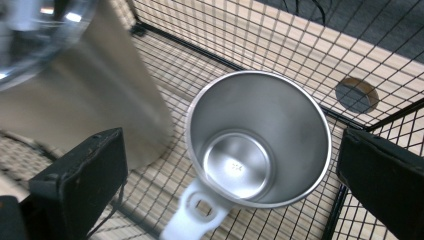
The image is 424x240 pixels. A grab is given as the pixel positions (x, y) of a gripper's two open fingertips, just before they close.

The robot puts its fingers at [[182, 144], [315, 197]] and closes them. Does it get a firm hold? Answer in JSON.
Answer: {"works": true}

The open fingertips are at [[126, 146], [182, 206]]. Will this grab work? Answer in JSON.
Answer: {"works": false, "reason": "misses"}

